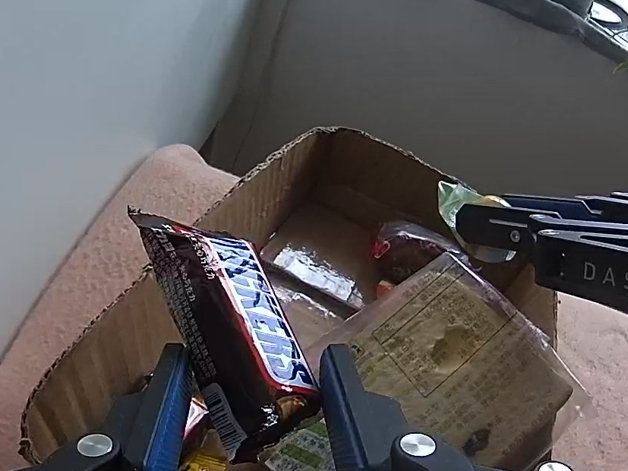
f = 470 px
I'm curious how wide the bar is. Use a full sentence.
The real width of the bar is roughly 0.026 m.
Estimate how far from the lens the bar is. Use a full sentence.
In this image, the depth of the bar is roughly 0.112 m.
